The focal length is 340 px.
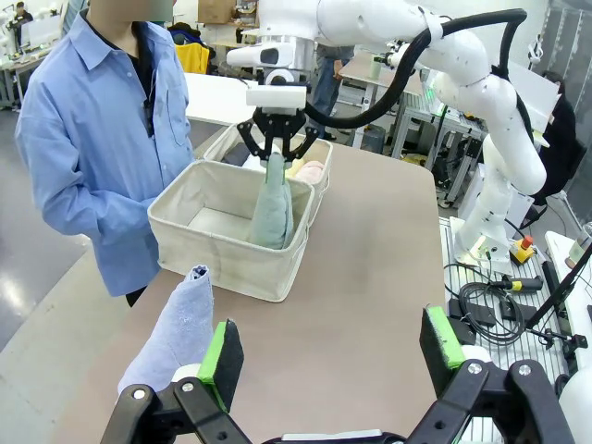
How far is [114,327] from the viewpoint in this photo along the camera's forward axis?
4.641 ft

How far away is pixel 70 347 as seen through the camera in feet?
4.208

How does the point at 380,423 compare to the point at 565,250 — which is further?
the point at 565,250

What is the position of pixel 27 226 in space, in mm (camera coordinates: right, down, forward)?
(-1936, -5, 1870)

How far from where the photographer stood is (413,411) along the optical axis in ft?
1.588

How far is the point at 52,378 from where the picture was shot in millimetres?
1135

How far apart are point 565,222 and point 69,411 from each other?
13.149 feet

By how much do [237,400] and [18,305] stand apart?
1.748m

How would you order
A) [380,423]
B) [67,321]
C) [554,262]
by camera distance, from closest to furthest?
1. [380,423]
2. [554,262]
3. [67,321]

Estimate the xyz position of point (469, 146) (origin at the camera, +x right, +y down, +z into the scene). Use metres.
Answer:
(1.369, -0.630, 2.338)

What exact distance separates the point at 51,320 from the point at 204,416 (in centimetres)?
184.8

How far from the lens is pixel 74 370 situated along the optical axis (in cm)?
119.7

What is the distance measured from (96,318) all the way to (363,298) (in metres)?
1.413

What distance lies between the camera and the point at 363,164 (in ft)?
3.570

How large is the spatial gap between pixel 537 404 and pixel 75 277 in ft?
6.703

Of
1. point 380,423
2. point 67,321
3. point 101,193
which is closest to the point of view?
point 380,423

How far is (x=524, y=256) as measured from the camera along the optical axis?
38.62 inches

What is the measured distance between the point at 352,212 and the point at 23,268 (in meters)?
2.011

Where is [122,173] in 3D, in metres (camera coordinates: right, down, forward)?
(-0.383, -0.118, 0.670)

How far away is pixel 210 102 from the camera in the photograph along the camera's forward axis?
138.3cm

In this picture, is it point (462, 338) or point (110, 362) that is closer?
point (110, 362)

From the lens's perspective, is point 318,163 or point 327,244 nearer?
point 327,244

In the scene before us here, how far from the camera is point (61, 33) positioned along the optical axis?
2959 millimetres
